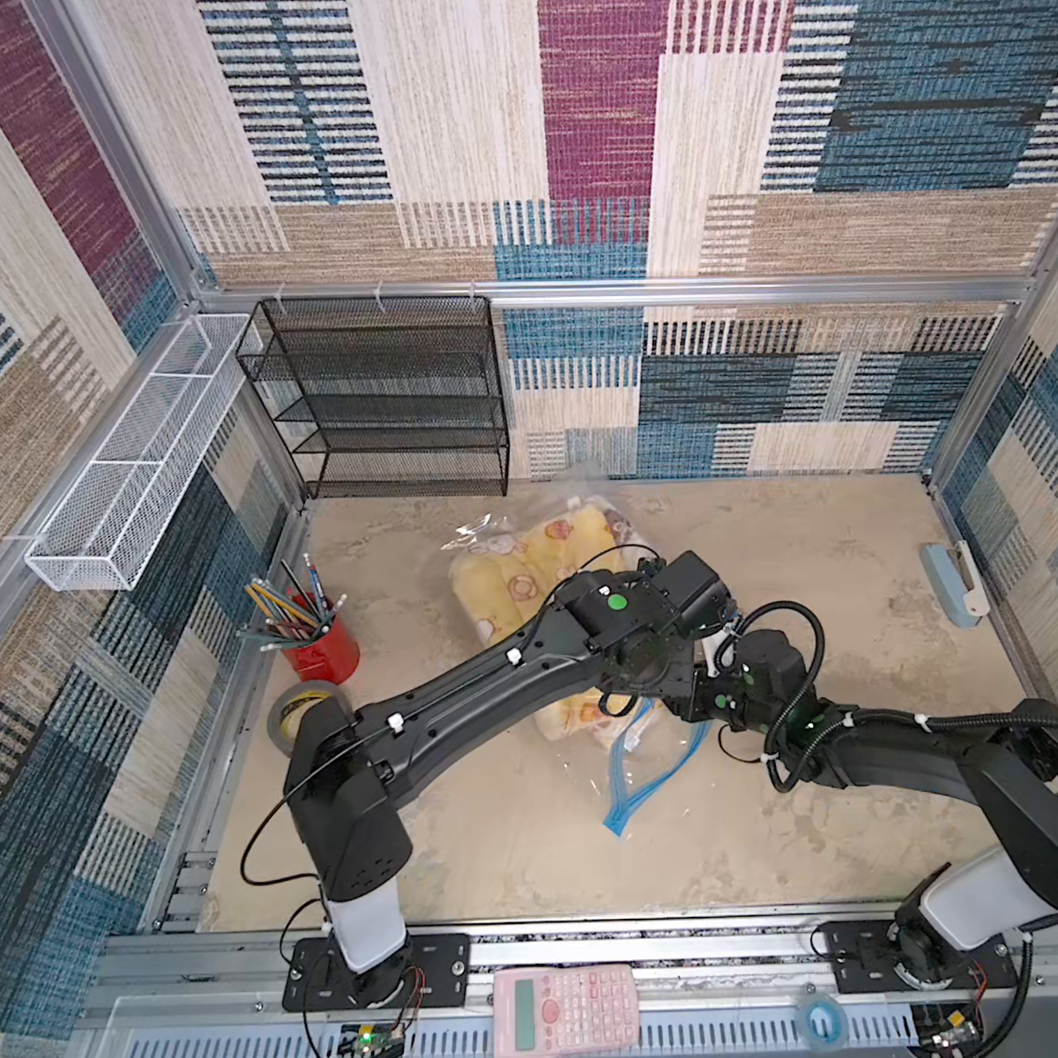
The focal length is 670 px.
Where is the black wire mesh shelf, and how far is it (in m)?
(361, 391), 1.115 m
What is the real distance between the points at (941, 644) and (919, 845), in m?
0.317
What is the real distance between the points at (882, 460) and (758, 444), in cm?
24.2
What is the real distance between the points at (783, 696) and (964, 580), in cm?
53.2
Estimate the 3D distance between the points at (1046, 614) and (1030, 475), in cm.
20.9
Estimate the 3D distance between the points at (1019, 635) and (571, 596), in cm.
85.9
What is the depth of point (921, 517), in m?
1.189
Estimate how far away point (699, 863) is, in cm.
82.3
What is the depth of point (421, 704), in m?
0.472
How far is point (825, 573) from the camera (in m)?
1.125
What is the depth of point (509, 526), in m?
1.101
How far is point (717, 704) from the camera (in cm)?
78.6
